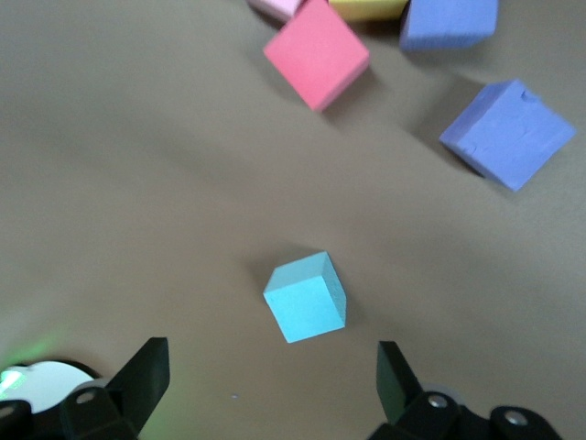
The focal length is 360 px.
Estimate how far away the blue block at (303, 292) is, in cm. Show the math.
Physical size ≈ 8.0 cm
Edges: (292, 261), (319, 334)
Apparent size = √((319 − 292)² + (334 − 261)²) = 78 px
Depth = focal length × physical size ÷ apparent size = 360 × 8.0 ÷ 78 = 36.9 cm
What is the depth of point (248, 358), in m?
0.439
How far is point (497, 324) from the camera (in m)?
0.377
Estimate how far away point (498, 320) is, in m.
0.376
